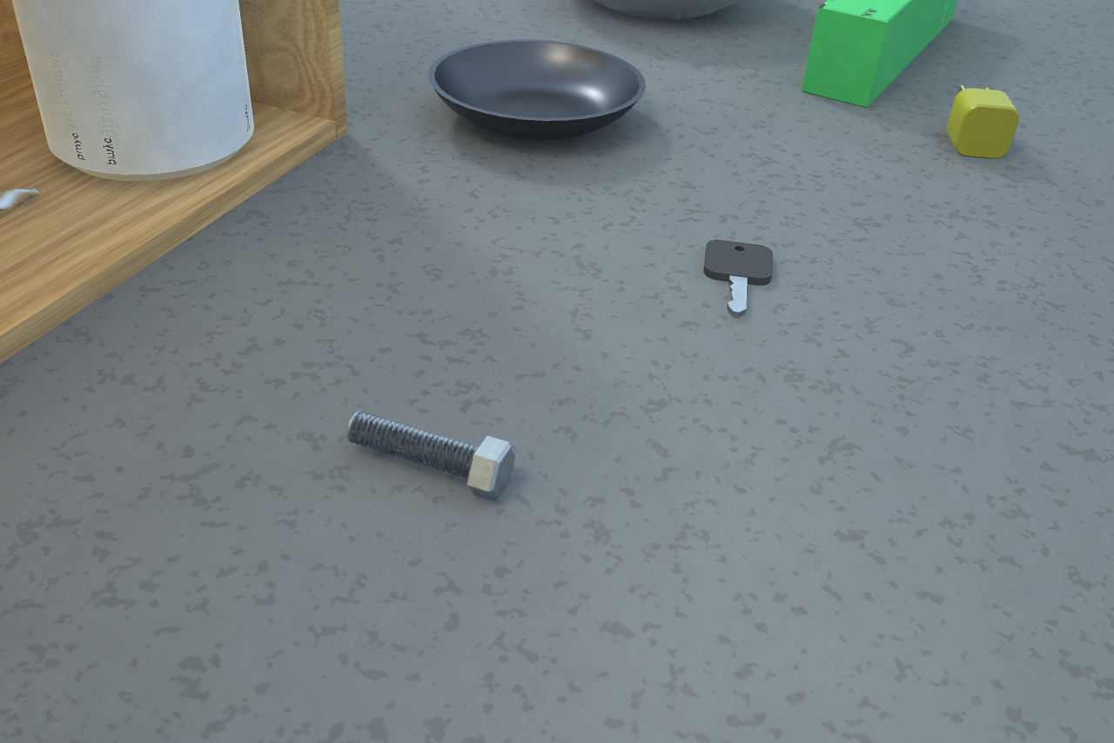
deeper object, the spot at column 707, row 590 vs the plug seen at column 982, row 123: The plug seen at column 982, row 123.
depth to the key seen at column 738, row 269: 16.1 in.
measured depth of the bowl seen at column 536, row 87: 21.5 in.
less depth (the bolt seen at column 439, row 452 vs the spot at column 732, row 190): The bolt seen at column 439, row 452.
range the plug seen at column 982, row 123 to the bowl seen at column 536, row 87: 8.7 in.
